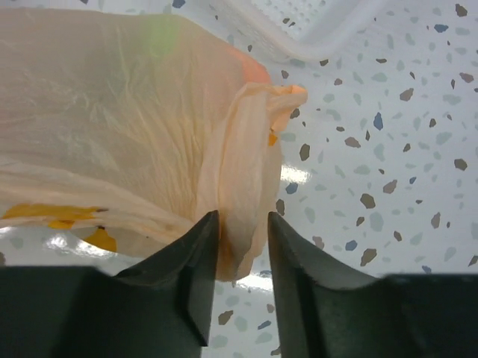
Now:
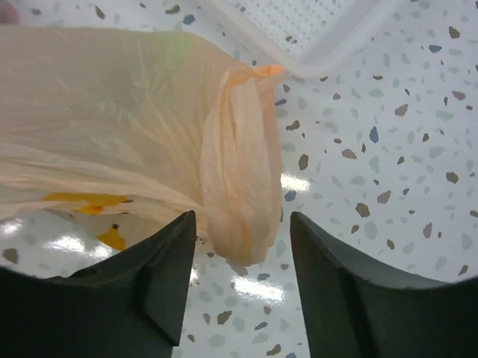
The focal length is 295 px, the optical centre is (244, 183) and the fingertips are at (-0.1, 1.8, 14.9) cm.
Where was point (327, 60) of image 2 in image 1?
[328, 42]
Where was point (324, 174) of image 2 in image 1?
[327, 164]
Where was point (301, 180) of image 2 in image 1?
[303, 171]
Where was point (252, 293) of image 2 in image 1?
[254, 291]
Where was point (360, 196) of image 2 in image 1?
[365, 186]
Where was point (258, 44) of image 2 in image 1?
[256, 26]
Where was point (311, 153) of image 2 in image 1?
[312, 142]
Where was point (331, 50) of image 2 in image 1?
[333, 29]
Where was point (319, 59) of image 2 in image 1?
[318, 41]
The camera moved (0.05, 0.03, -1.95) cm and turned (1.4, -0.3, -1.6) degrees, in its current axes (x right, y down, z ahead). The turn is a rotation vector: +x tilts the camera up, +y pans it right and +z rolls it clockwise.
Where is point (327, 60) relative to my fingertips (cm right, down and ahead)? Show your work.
In image 1: (328, 42)
Lens distortion: small
With the camera's turn undone = (328, 42) rotated by (-1.4, 0.3, 1.6) degrees = (332, 53)
Shift in y = 53 - 60 = -7 px, too small to triangulate
Depth by eye ~ 27.2 cm
Right of the camera ~ 7.7 cm
Down from the camera ~ -11.5 cm
Offset = (right, down, depth) - fingertips = (7.7, -11.5, 27.2) - (-0.1, 1.8, 14.9) = (7.8, -13.3, 12.3) cm
Between the fingers? no
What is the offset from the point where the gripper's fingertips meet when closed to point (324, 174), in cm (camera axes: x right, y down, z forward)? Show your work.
In image 1: (327, 164)
Lens distortion: small
With the camera's turn undone = (327, 164) rotated by (-1.4, 0.3, 1.6) degrees = (329, 174)
Shift in x = 329 - 324 = 5 px, too small to triangulate
Depth by eye ~ 37.1 cm
Right of the camera = (x - centre x) * depth / focal length = (324 - 244) * 37.1 / 295 = 10.1 cm
Down from the camera = (y - centre y) * depth / focal length = (174 - 183) * 37.1 / 295 = -1.1 cm
Offset = (right, down, depth) - fingertips = (10.1, -1.1, 37.1) - (-0.1, 1.8, 14.9) = (10.2, -2.9, 22.2) cm
Between the fingers? no
